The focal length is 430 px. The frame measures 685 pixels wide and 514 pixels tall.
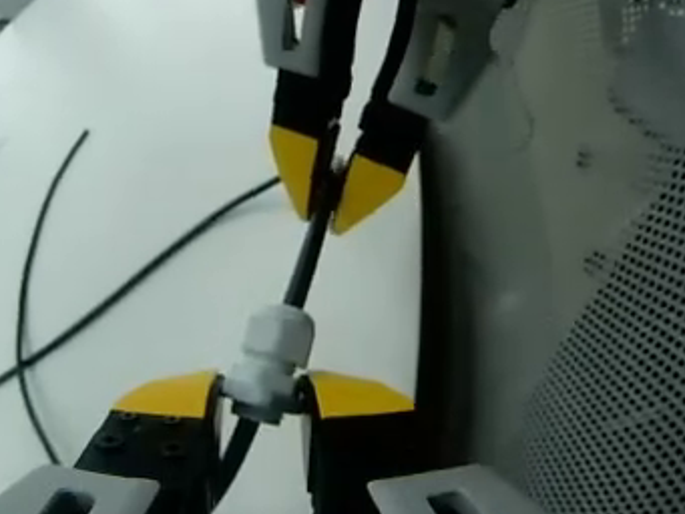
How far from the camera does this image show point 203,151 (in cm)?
34.6

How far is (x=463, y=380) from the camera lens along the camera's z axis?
0.729 ft

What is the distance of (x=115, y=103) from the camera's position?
423 millimetres

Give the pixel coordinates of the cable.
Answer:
(304, 270)

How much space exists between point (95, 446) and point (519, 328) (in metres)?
0.215

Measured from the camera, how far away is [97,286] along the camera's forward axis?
0.295 metres

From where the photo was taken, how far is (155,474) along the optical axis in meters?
0.068

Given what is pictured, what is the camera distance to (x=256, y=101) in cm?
36.5

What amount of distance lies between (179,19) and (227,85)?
0.229m

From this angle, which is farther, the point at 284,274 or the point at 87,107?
the point at 87,107

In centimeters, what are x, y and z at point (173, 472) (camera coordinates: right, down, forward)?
(-2.9, 4.3, 7.0)

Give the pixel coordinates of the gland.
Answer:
[264, 358]

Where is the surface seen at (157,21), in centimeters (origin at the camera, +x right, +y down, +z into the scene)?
(-26.9, -35.1, 51.9)

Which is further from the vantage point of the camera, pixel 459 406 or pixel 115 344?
pixel 115 344

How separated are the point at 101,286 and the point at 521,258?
300 mm

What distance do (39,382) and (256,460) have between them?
18.8 cm

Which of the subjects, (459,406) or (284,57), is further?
(459,406)

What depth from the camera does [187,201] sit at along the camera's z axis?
1.052 ft

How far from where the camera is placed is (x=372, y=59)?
36.3 centimetres
